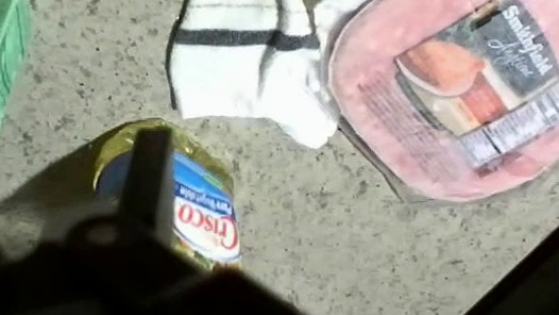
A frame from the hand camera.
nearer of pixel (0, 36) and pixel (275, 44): Pixel (0, 36)
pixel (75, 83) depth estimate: 52.3 cm
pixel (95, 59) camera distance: 51.1 cm
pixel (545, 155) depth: 58.3 cm
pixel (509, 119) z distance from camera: 54.9 cm
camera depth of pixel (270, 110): 53.4 cm
